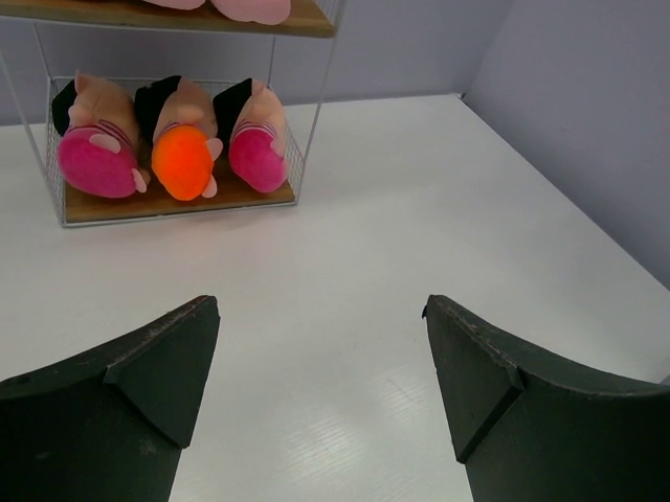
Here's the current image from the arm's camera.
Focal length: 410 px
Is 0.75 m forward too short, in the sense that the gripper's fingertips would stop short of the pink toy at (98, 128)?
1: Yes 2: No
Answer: 2
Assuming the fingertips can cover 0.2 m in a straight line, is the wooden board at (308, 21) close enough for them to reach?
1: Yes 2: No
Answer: 2
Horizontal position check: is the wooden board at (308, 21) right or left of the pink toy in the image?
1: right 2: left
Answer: 1
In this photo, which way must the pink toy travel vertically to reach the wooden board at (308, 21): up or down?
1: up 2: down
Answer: 1
